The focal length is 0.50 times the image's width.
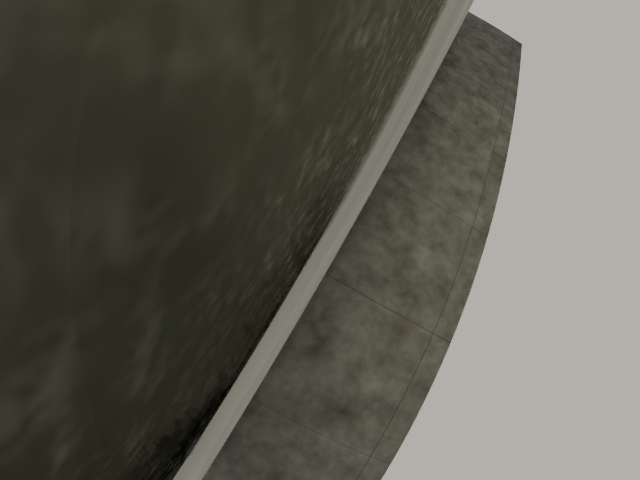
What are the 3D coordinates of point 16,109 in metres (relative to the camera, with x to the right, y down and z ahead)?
(-0.090, -0.039, 0.058)

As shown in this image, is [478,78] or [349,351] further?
[478,78]

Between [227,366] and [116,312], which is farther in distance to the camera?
[227,366]

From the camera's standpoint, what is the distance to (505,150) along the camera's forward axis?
1.75 m

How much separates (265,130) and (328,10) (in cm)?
11.7

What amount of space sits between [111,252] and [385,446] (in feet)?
4.42

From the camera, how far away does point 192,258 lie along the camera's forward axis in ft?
0.82

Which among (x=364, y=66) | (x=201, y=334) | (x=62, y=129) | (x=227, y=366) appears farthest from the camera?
(x=227, y=366)

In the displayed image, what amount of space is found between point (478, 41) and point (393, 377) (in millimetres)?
2770

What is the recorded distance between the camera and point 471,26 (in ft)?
7.55

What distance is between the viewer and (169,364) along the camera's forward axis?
1.051 feet

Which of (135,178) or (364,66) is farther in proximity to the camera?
(364,66)

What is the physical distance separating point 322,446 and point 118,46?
135.2 cm

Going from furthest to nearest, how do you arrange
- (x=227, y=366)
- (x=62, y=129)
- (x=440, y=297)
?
1. (x=440, y=297)
2. (x=227, y=366)
3. (x=62, y=129)

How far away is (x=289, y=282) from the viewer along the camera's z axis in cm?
119.6

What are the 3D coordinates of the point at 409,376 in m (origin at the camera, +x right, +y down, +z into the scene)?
(0.379, 0.578, 1.229)

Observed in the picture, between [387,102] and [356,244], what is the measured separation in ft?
2.07

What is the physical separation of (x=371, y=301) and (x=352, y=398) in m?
0.42

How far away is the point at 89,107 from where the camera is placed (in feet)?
0.28

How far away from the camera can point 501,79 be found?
6.689 ft

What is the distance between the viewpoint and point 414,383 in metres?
1.22

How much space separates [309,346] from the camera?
1.23 meters

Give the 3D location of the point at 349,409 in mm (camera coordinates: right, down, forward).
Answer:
(119, 684, 1157)
